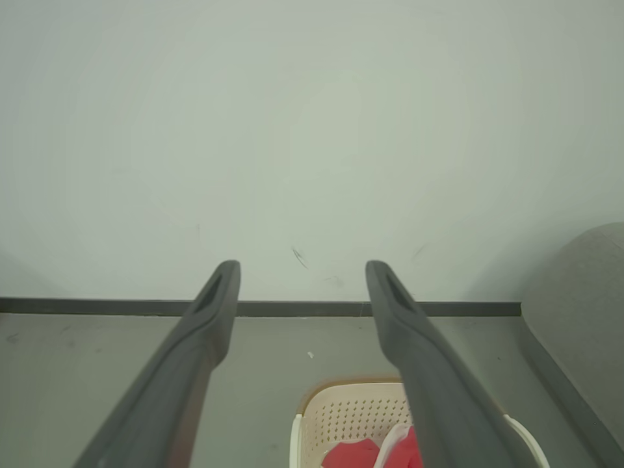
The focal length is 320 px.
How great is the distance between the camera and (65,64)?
1.510 feet

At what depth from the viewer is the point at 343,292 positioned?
74.4 cm

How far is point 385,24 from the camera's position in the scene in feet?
1.494

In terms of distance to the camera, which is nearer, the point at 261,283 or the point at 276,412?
the point at 276,412

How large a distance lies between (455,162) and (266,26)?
0.393 m

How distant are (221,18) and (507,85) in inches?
18.13

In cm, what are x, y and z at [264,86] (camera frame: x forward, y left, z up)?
(49.5, 7.5, 23.4)

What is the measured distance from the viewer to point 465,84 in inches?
19.92

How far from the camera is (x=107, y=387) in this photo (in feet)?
1.866

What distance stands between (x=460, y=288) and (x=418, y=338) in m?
0.762

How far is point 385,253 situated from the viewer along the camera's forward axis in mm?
687

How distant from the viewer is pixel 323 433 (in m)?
0.491

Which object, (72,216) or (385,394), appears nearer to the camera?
(385,394)

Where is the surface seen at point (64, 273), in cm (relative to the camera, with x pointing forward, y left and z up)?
(67.8, 54.0, -8.8)

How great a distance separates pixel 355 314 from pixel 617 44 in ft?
2.275

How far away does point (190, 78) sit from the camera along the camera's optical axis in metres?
0.483

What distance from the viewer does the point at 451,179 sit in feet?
1.962

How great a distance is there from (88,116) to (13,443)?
532mm

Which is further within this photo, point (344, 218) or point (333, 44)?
point (344, 218)

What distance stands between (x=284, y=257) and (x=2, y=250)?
59.1 centimetres

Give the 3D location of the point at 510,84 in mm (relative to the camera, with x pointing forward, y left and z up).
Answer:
(506, -325, 245)
